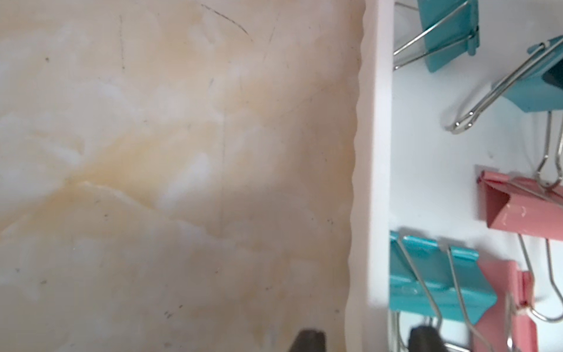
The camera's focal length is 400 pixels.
the point at (x=2, y=106) depth (from camera) ... 17 cm
the point at (x=122, y=17) depth (from camera) ... 18 cm
the point at (x=209, y=291) depth (from camera) ... 16 cm
the point at (x=260, y=61) depth (from camera) ... 18 cm
the point at (x=418, y=243) depth (from camera) ... 16 cm
the point at (x=107, y=112) depth (from camera) ... 17 cm
